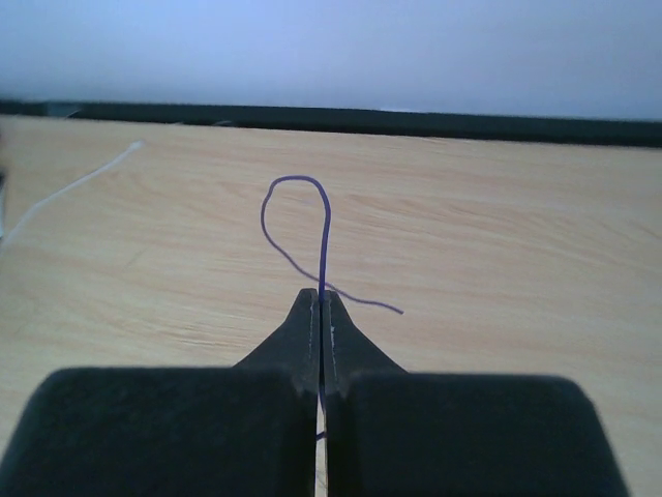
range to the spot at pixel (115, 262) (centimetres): 47.1
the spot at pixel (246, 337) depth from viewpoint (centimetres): 41.9
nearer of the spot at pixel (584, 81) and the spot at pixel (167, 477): spot at pixel (167, 477)
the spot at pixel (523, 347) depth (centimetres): 36.4
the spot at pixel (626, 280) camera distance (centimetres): 35.8
